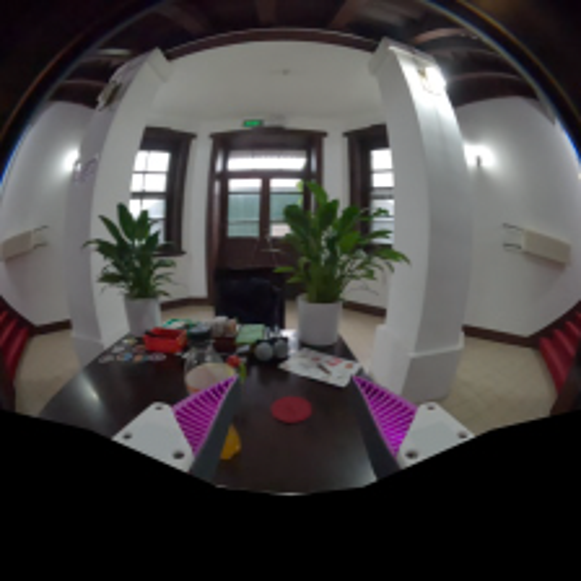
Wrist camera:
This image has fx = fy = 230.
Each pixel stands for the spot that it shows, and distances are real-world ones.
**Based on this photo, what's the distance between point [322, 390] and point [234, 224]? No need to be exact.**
3.6 metres

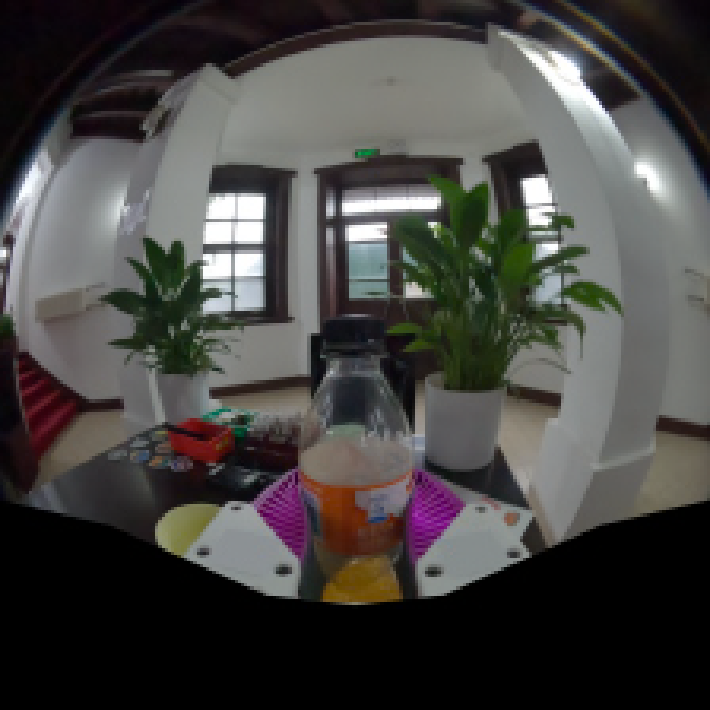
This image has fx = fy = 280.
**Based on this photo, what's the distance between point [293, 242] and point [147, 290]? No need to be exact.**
3.0 metres

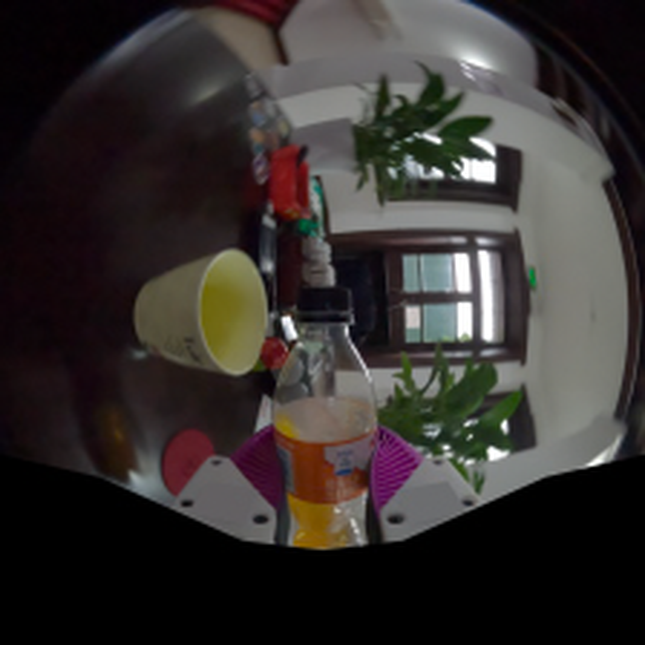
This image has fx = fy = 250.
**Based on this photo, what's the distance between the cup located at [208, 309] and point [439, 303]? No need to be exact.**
3.6 metres

